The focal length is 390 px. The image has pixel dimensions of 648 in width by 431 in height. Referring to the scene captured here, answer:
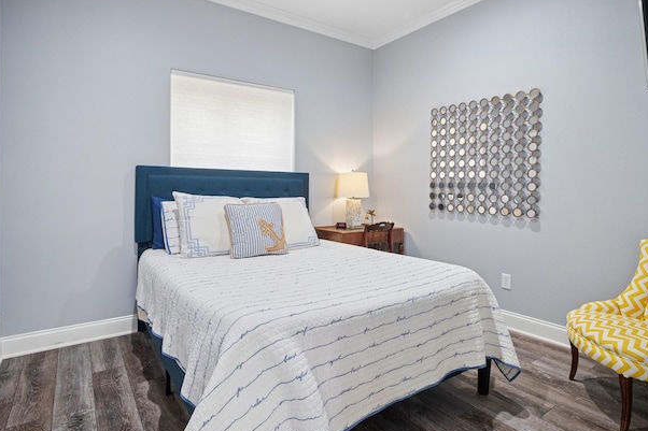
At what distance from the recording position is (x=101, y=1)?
276 centimetres

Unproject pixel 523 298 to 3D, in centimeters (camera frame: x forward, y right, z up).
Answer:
(308, 158, -66)

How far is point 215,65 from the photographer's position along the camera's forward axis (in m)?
3.25

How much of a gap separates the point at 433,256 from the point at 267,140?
1934 millimetres

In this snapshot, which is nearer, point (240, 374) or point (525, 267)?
point (240, 374)

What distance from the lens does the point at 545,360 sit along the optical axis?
2.55m

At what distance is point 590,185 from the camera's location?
2.69 m

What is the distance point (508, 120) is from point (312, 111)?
1786mm

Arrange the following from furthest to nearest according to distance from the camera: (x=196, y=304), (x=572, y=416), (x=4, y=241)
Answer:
(x=4, y=241) → (x=572, y=416) → (x=196, y=304)

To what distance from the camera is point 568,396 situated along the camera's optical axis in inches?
82.6

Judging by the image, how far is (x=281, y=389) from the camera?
49.6 inches

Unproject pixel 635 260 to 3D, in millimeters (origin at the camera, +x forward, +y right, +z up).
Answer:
(2504, 1988, -289)

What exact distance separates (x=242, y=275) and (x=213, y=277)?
15 centimetres

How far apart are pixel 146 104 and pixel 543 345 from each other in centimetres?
346

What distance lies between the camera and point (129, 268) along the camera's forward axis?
293 cm

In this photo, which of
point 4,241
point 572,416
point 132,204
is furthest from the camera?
point 132,204

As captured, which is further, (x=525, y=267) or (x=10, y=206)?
(x=525, y=267)

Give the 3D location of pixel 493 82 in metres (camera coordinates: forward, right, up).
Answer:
(3.21, 1.39, 1.09)

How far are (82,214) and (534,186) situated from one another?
11.0ft

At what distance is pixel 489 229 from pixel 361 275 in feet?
5.71

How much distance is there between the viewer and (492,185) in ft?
10.5

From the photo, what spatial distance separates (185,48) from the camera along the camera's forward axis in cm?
311

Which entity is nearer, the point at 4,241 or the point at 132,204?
the point at 4,241
